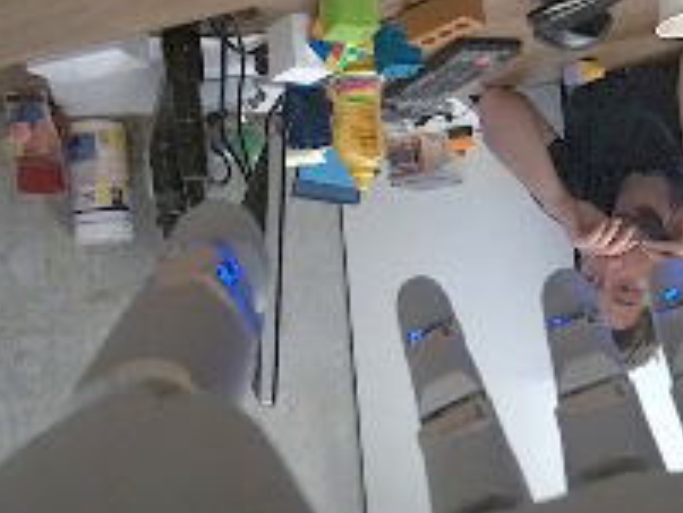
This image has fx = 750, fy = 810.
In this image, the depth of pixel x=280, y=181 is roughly 116.6 cm.
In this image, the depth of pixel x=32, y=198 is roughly 149.3 cm.
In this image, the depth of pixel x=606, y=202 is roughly 146.4 cm.
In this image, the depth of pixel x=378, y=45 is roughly 107.8 cm.
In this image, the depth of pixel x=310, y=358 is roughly 229.8 cm.
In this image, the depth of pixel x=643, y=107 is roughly 137.6 cm.
